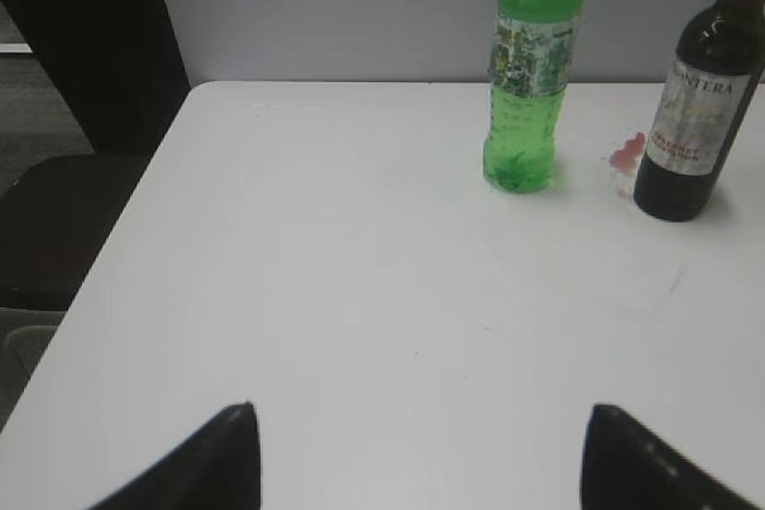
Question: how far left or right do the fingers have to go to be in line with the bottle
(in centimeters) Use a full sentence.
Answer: I need to move sideways to line up with the bottle, and the move is 19.3 cm right.

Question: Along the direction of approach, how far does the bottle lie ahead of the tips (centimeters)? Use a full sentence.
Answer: The approach depth from the fingertips to the bottle is about 33.9 cm.

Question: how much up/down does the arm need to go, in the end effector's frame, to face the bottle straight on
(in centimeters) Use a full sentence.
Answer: In the end effector frame, the vertical misalignment between the approach axis and the bottle is 3.2 cm up.

